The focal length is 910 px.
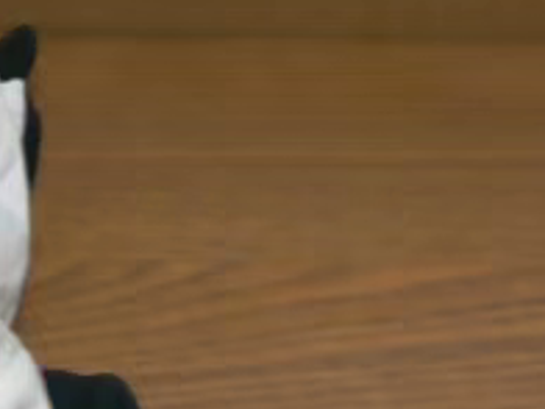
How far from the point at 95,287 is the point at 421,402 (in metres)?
0.134

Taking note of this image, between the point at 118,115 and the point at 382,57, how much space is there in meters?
0.188

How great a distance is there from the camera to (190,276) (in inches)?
15.65

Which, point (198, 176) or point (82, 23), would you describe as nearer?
point (198, 176)

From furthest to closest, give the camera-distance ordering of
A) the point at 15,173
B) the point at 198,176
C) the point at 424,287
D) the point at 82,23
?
the point at 82,23 > the point at 198,176 > the point at 424,287 > the point at 15,173

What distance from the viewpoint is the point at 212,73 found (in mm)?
570

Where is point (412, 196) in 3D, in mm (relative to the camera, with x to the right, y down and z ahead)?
(65, -5, 473)

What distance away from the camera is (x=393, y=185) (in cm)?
48.1

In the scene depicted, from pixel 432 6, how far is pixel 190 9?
159 millimetres

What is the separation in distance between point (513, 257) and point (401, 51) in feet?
0.726

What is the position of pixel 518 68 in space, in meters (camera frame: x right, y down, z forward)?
(0.149, -0.086, 0.613)

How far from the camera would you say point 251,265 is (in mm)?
411

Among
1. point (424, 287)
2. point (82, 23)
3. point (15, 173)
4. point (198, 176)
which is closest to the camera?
point (15, 173)

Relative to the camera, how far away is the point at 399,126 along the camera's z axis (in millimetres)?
534

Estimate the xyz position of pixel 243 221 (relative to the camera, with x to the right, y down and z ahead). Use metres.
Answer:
(-0.015, 0.008, 0.437)

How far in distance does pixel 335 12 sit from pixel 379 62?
0.049m

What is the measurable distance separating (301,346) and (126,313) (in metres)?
0.071

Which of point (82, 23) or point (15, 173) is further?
point (82, 23)

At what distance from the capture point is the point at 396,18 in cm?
63.6

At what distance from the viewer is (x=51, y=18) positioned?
1.951 feet

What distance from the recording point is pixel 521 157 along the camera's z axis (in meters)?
0.516

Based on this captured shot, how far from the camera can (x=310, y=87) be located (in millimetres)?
566
